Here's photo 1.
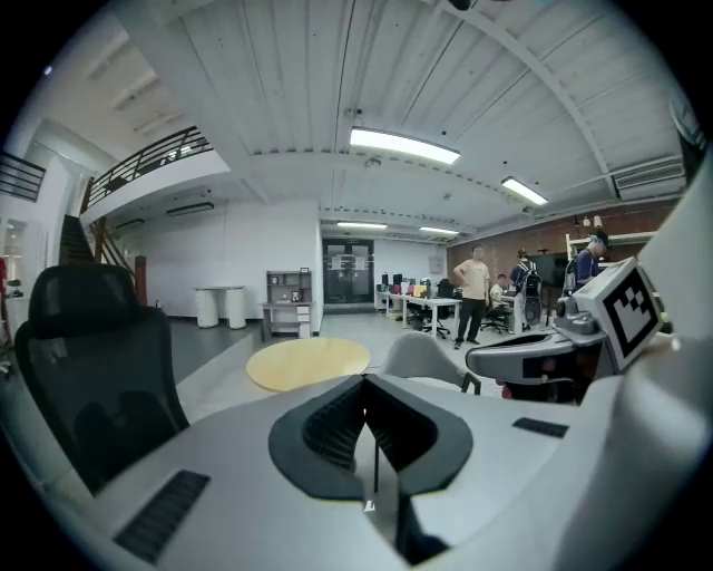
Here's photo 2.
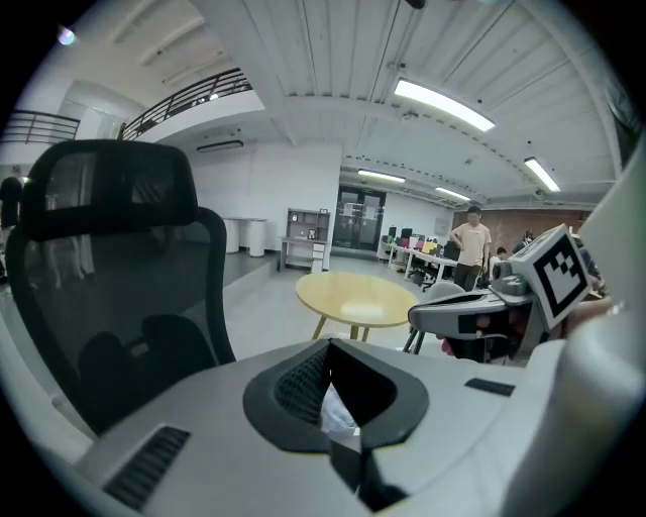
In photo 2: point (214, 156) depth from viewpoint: 273 centimeters
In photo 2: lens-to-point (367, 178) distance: 412 centimeters
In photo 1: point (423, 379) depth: 167 centimeters
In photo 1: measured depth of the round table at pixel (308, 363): 71 centimeters
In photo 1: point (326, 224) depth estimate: 437 centimeters
